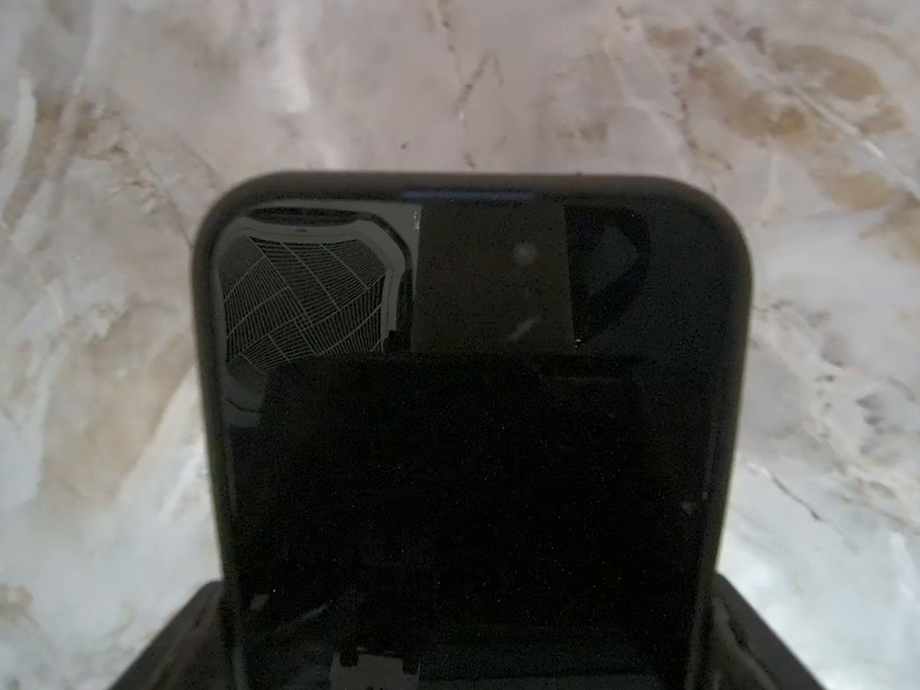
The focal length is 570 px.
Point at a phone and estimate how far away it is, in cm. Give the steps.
Location: (471, 347)
Opposite edges: (211, 472), (729, 472)
Apparent size = 729 - 211 = 518 px
True size: about 7.5 cm
Depth = focal length * true size / apparent size = 570 * 7.5 / 518 = 8.3 cm
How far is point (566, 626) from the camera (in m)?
0.085
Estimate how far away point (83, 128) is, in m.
0.132
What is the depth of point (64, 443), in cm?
14.3
